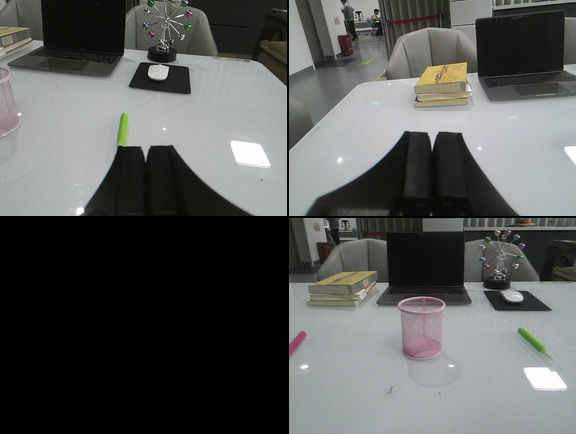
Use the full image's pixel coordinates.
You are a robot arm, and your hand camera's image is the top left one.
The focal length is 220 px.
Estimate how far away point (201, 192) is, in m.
0.079
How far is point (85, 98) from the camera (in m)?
0.515
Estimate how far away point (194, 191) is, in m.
0.079
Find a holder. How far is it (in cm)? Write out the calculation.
Position in the image: (7, 102)
Edges: (10, 71), (10, 133)
Size in pixels = 133 - 71 = 62 px
Actual size ≈ 10.6 cm
Distance from the camera = focal length * actual size / size in pixels = 220 * 10.6 / 62 = 37.6 cm
